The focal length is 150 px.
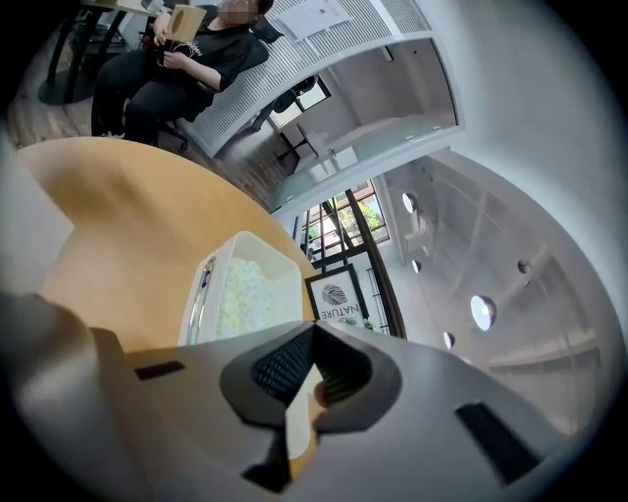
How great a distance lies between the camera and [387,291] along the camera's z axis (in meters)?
0.684

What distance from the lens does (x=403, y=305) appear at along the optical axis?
4.811 meters

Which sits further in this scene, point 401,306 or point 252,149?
point 401,306

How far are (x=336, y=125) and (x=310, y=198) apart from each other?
306.8 cm

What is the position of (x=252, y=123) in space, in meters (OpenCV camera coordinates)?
(-1.118, -2.314, 2.129)

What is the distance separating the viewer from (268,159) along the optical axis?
7.178ft

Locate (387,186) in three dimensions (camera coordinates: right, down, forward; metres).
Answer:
(2.047, -1.715, 3.691)

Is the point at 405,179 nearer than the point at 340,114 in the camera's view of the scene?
No

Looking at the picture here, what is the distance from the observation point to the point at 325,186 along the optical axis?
4.269ft

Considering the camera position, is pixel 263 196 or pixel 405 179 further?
pixel 405 179

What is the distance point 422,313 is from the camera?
427.1 centimetres

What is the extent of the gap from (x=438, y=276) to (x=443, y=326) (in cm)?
182.7

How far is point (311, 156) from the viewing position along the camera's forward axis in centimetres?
313.2

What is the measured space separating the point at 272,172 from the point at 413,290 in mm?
5935

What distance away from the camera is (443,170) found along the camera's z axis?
2325mm

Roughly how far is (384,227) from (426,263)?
2.253 metres

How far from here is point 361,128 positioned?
2.627 meters

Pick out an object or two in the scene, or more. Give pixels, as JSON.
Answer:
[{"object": "packet", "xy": [240, 295]}]
